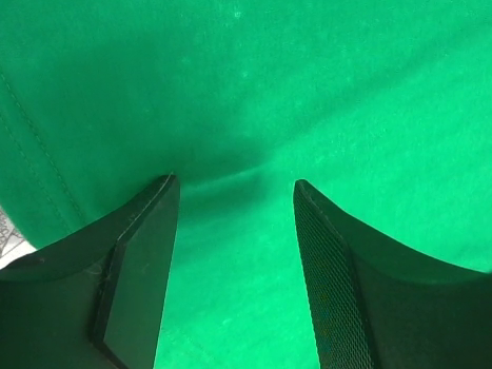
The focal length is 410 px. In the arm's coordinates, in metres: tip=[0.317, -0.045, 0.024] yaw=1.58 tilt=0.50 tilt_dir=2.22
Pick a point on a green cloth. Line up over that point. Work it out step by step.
Green cloth: pixel (367, 38)
Going straight down, the gripper lands at: (222, 171)
Offset right in the image ≈ 0.056 m
Offset up in the image ≈ 0.044 m
Image right, in the arm's axes = (cos(yaw), sin(yaw)) = (cos(1.58), sin(1.58)) = (-0.009, 1.000)
Image up, in the arm's axes = (-sin(yaw), cos(yaw)) = (-1.000, -0.009)
Move = offset right * image right + offset up * image up = 0.056 * (-0.009, 1.000) + 0.044 * (-1.000, -0.009) = (-0.045, 0.056) m
Goal = tip + move = (0.317, -0.045) + (-0.045, 0.056) = (0.272, 0.011) m
Length of the move = sqrt((-0.045)^2 + 0.056^2) = 0.072 m
Lined up to begin with (within 0.02 m)? 0.072 >= 0.02, so no
